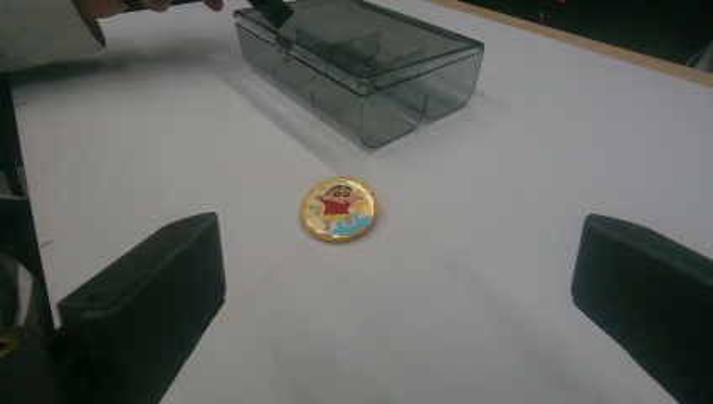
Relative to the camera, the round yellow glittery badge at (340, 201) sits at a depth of 20.7 cm.
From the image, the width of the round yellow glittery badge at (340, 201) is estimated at 4.2 cm.
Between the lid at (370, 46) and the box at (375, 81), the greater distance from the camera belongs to the lid.
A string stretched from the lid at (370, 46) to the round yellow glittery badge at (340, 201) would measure 21.9 cm.
